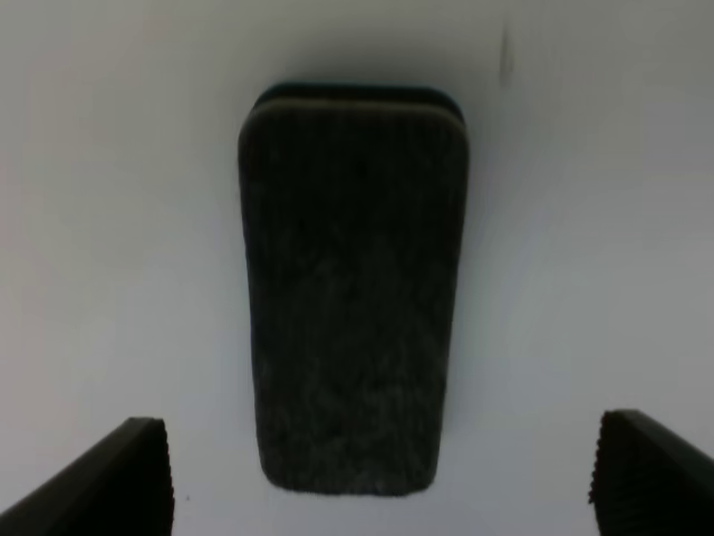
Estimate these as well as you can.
- depth reading for the spot at pixel <453, 365>: 21.9 cm
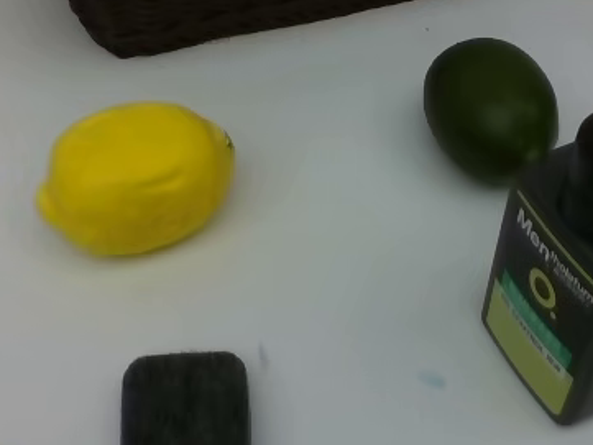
- depth reading for the spot at pixel <240, 342>: 43.2 cm
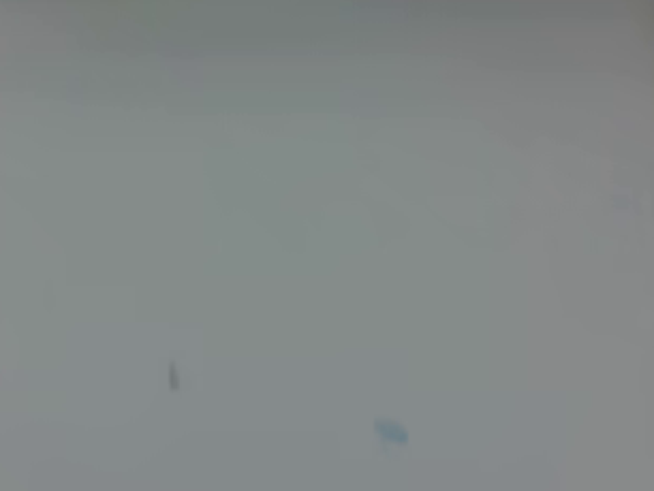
- depth reading for the spot at pixel <605, 487>: 42.3 cm
